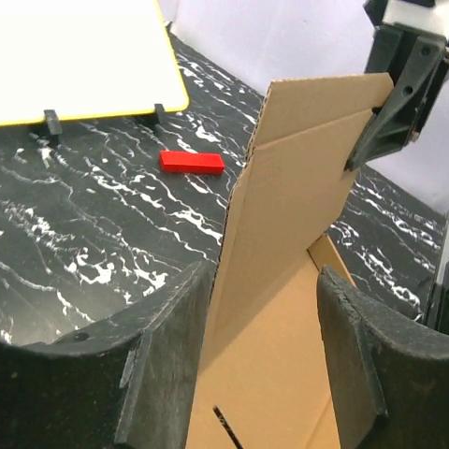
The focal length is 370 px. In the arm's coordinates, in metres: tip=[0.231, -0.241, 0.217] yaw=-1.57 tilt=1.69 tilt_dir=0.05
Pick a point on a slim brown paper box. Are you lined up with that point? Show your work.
Slim brown paper box: at (304, 203)
Where the gripper would land if it went straight down: (160, 434)
Gap right in the picture: about 0.048 m
Gap up in the picture: about 0.114 m
Picture right, in the arm's axes = (cos(yaw), sin(yaw)) = (cos(-1.57), sin(-1.57)) = (0.001, -1.000)
Picture up, in the arm's axes = (-sin(yaw), cos(yaw)) = (1.000, 0.001)
Move = gap right * picture right + gap up * picture up = 0.048 * (0.001, -1.000) + 0.114 * (1.000, 0.001) = (0.114, -0.048) m
New position = tip + move = (0.231, -0.241) + (0.114, -0.048) = (0.345, -0.289) m
Distance to move = sqrt(0.114^2 + (-0.048)^2) = 0.124 m
Lined up (within 0.02 m)? 0.124 >= 0.02, so no
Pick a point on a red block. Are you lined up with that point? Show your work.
Red block: at (173, 161)
Where the gripper would land if it went straight down: (160, 434)
Gap right in the picture: about -0.056 m, after correcting for the viewing angle (in raw pixels, the point is right of the landing spot)
Gap up in the picture: about 0.319 m
Picture right, in the arm's axes = (cos(yaw), sin(yaw)) = (cos(-1.57), sin(-1.57)) = (0.001, -1.000)
Picture up, in the arm's axes = (-sin(yaw), cos(yaw)) = (1.000, 0.001)
Move = gap right * picture right + gap up * picture up = -0.056 * (0.001, -1.000) + 0.319 * (1.000, 0.001) = (0.319, 0.056) m
New position = tip + move = (0.231, -0.241) + (0.319, 0.056) = (0.550, -0.185) m
Distance to move = sqrt(0.319^2 + 0.056^2) = 0.324 m
Lined up (within 0.02 m)? 0.324 >= 0.02, so no
